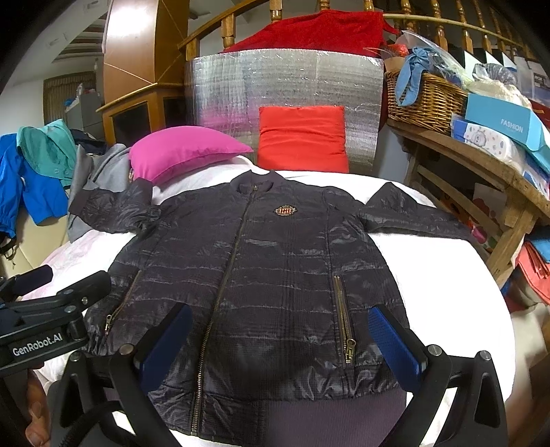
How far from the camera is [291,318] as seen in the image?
255 millimetres

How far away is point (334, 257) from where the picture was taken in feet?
1.122

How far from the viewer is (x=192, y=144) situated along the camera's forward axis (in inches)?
22.06

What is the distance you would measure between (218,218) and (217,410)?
1.245 ft

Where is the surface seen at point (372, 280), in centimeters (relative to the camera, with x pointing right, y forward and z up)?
(14.1, 29.5, -6.0)

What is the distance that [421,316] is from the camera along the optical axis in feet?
0.849

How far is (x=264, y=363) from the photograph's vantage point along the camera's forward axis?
20.8 centimetres

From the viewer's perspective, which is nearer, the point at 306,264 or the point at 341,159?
the point at 306,264

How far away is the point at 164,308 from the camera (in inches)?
10.13

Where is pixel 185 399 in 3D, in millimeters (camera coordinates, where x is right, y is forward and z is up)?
(-102, 166, -173)

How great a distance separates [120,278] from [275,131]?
84.5 cm

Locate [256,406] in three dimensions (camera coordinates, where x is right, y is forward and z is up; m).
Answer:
(-0.024, 0.171, -0.173)

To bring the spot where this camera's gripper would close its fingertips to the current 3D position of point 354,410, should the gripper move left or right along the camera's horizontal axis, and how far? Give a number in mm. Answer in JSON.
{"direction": "right", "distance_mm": 80}

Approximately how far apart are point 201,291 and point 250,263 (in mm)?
93

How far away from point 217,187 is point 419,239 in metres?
0.576

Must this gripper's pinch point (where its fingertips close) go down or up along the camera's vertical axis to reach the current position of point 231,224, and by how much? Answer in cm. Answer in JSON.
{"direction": "up", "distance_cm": 7.3}

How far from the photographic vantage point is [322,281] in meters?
0.306

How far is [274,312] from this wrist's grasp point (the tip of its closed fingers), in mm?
143

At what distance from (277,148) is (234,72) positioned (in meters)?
0.486

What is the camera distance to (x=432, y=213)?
0.474 meters

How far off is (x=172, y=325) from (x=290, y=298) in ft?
0.690

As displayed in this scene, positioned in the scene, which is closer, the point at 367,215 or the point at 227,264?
the point at 227,264

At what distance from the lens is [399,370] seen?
70 millimetres

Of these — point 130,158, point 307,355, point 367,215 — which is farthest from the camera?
point 130,158

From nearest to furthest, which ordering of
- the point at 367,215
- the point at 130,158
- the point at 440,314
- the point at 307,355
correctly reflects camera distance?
the point at 307,355 → the point at 440,314 → the point at 367,215 → the point at 130,158

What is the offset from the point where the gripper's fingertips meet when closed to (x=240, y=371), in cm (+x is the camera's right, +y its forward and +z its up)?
(-4.3, 7.0, -10.8)
